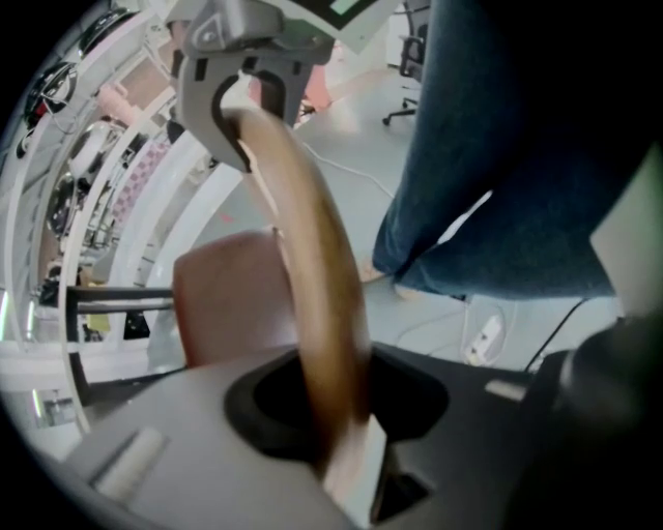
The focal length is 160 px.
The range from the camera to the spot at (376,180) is 78 centimetres.
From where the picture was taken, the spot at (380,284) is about 68 centimetres away.
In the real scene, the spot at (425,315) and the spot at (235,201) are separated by 127 centimetres, point to point.
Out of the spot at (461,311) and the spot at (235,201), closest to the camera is the spot at (461,311).
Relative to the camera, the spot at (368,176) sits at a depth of 79 centimetres.
